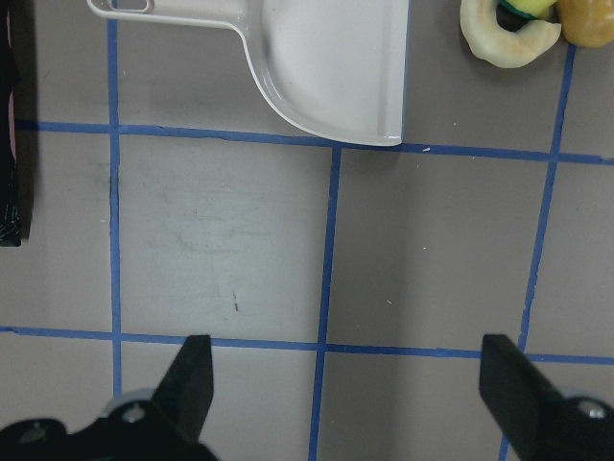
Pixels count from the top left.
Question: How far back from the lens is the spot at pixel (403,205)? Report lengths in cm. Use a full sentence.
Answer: The spot at pixel (403,205) lies at roughly 49.8 cm from the camera.

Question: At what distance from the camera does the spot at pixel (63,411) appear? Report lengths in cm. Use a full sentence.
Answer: Looking through the camera, the spot at pixel (63,411) is about 53.7 cm away.

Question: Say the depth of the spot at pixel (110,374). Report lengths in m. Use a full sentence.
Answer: The z-distance from the camera to the spot at pixel (110,374) is 0.529 m.

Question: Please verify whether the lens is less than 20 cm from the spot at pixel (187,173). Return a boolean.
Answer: false

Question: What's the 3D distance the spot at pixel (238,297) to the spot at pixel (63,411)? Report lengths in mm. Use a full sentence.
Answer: The straight-line distance between the spot at pixel (238,297) and the spot at pixel (63,411) is 258 mm.

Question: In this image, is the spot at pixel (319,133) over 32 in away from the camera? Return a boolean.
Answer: false

